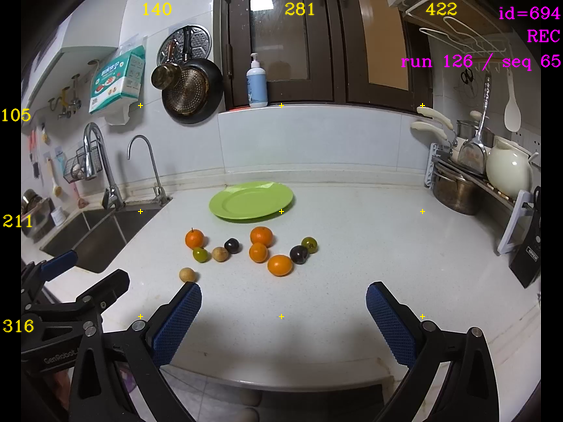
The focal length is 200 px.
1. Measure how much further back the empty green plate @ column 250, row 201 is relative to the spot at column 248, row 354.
13.2 inches
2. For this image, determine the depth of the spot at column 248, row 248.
14.4 inches
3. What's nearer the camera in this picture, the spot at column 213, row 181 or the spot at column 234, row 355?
The spot at column 234, row 355
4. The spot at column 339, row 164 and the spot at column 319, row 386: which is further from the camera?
The spot at column 339, row 164
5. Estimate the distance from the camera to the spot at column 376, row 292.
3.8 inches
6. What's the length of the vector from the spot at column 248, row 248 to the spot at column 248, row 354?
8.0 inches
